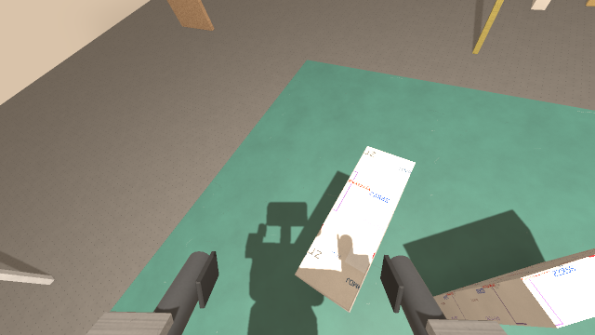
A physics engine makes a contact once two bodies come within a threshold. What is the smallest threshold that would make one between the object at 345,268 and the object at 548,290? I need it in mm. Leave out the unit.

89

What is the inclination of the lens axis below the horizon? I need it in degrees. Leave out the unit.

56

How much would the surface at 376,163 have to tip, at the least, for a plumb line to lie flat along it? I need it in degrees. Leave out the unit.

90

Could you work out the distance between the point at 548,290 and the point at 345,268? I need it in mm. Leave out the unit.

131

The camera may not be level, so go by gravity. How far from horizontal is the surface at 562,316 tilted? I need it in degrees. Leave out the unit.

0

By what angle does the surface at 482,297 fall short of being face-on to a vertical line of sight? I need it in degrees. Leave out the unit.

90

